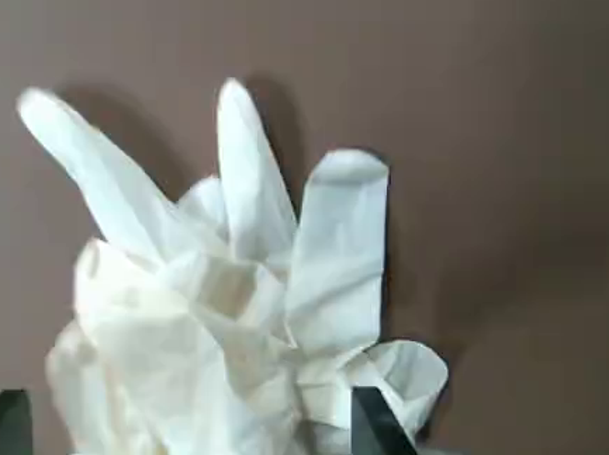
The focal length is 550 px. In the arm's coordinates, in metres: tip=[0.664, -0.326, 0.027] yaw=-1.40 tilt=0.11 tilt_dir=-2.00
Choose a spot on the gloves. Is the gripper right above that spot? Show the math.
Gloves: pixel (210, 340)
Going straight down, the gripper lands at: (195, 393)
Error right in the picture ~ 0.004 m
Error up in the picture ~ 0.016 m
Picture right, in the arm's axes = (cos(yaw), sin(yaw)) = (cos(-1.40), sin(-1.40)) = (0.170, -0.985)
Picture up, in the arm's axes = (-sin(yaw), cos(yaw)) = (0.985, 0.170)
Move = error right * picture right + error up * picture up = 0.004 * (0.170, -0.985) + 0.016 * (0.985, 0.170) = (0.016, -0.001) m
New position = tip + move = (0.664, -0.326) + (0.016, -0.001) = (0.680, -0.327) m
Length of the move = sqrt(0.016**2 + (-0.001)**2) = 0.016 m
Lined up (within 0.02 m)? 0.016 < 0.02, so yes
